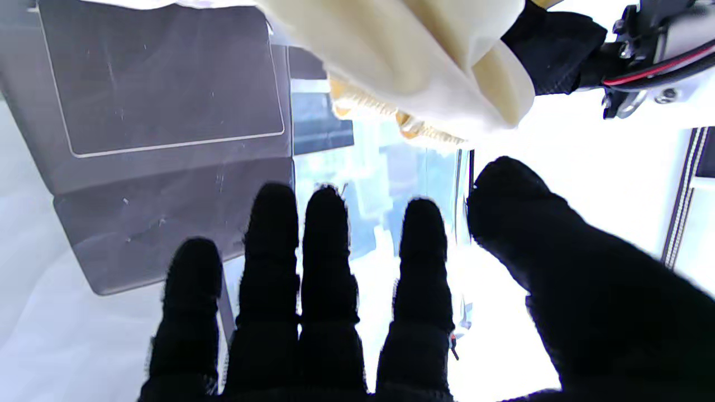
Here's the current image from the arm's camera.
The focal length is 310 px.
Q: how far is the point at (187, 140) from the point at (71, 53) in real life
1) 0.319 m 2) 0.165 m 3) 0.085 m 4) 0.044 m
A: 2
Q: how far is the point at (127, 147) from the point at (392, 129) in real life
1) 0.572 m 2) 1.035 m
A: 1
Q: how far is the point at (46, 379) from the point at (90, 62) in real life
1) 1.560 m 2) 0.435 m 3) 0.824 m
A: 2
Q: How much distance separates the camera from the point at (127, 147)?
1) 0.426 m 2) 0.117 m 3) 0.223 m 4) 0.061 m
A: 1
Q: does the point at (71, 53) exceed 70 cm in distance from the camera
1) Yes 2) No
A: 2
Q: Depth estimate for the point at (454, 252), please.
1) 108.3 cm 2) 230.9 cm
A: 1
